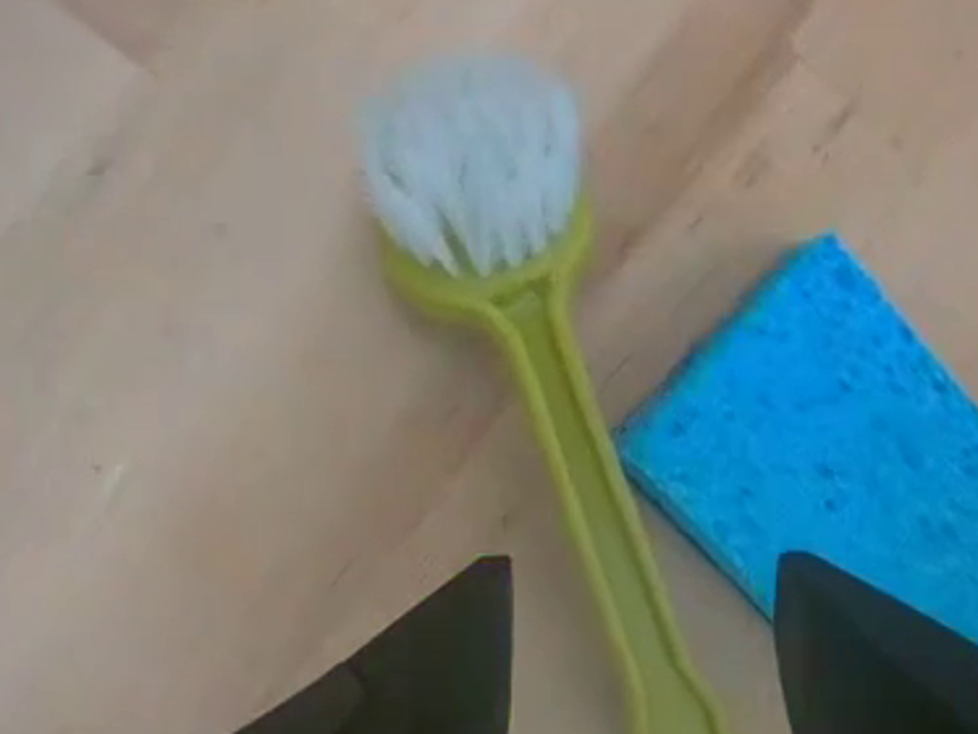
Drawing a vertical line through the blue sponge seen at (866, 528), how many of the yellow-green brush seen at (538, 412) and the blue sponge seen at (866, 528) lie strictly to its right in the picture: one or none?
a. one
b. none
b
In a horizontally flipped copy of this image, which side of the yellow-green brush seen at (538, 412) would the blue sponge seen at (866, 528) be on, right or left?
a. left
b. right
a
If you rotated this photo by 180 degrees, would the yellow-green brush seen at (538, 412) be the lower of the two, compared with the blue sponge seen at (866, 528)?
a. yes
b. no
a
